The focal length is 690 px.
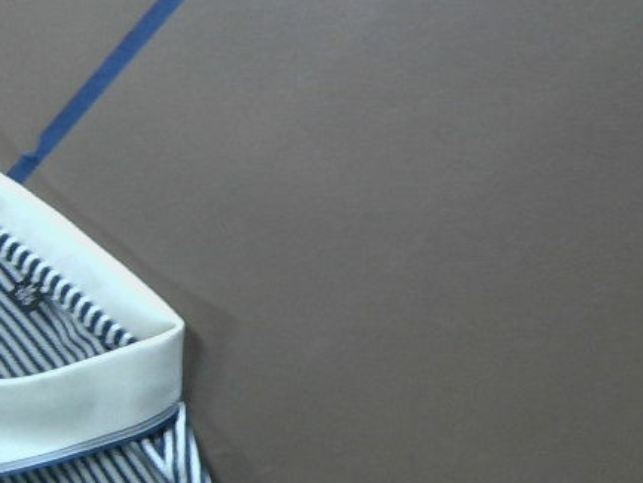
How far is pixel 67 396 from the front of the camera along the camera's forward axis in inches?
12.61

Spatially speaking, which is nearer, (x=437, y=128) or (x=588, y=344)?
(x=588, y=344)

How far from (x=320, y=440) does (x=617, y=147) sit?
0.566ft

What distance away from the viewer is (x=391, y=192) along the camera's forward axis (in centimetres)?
29.1

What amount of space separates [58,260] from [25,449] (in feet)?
0.292

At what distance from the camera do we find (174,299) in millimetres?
316

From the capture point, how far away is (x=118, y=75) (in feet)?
1.083

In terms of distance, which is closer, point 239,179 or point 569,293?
point 569,293

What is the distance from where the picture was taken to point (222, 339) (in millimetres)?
309

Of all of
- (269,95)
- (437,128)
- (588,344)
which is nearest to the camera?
(588,344)

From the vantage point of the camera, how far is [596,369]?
0.264m

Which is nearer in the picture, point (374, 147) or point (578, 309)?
point (578, 309)

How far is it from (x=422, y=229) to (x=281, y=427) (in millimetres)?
105

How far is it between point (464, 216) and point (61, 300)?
187mm

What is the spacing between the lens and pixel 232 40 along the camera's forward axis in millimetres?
315

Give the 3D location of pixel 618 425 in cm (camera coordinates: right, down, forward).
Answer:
(11.6, 7.2, 26.1)

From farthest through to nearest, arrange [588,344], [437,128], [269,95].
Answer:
[269,95] > [437,128] > [588,344]

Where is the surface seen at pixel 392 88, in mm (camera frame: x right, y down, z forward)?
(31, -65, 293)

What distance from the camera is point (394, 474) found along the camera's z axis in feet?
0.933

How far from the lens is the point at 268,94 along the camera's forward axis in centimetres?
30.9

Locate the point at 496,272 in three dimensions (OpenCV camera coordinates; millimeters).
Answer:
(72, 13, 277)

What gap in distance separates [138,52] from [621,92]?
0.214 m

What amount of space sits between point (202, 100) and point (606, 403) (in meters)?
0.216
